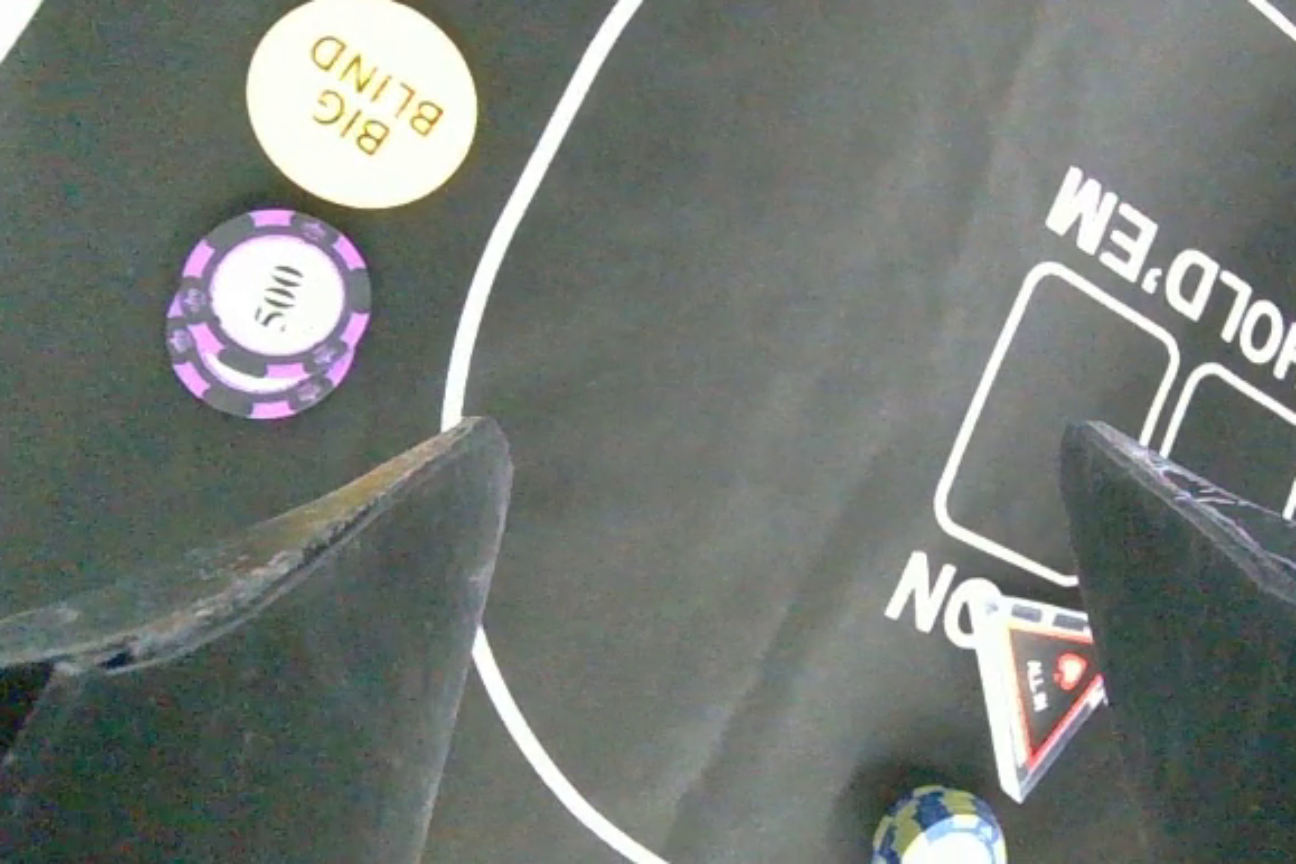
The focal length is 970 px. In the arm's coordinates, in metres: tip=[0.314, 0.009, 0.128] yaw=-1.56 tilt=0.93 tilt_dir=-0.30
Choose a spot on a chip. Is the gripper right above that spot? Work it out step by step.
Chip: at (945, 813)
Where the gripper would land: (610, 387)
Offset right in the picture ≈ 0.100 m
Offset up in the picture ≈ -0.132 m
Picture right, in the arm's axes = (cos(yaw), sin(yaw)) = (cos(-1.56), sin(-1.56)) = (0.011, -1.000)
Picture up, in the arm's axes = (-sin(yaw), cos(yaw)) = (1.000, 0.011)
Move = offset right × picture right + offset up × picture up = 0.100 × (0.011, -1.000) + (-0.132) × (1.000, 0.011) = (-0.131, -0.101) m
Target = tip + move = (0.314, 0.009) + (-0.131, -0.101) = (0.183, -0.092) m
Length of the move = √((-0.131)² + (-0.101)²) = 0.165 m
Lined up (within 0.02 m)? 0.165 ≥ 0.02, so no
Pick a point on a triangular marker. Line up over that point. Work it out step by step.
Triangular marker: at (1044, 686)
Where the gripper would land: (610, 387)
Offset right in the picture ≈ 0.139 m
Offset up in the picture ≈ -0.101 m
Picture right, in the arm's axes = (cos(yaw), sin(yaw)) = (cos(-1.56), sin(-1.56)) = (0.011, -1.000)
Picture up, in the arm's axes = (-sin(yaw), cos(yaw)) = (1.000, 0.011)
Move = offset right × picture right + offset up × picture up = 0.139 × (0.011, -1.000) + (-0.101) × (1.000, 0.011) = (-0.099, -0.140) m
Target = tip + move = (0.314, 0.009) + (-0.099, -0.140) = (0.215, -0.131) m
Length of the move = √((-0.099)² + (-0.140)²) = 0.171 m
Lined up before moving (within 0.02 m)? 0.171 ≥ 0.02, so no
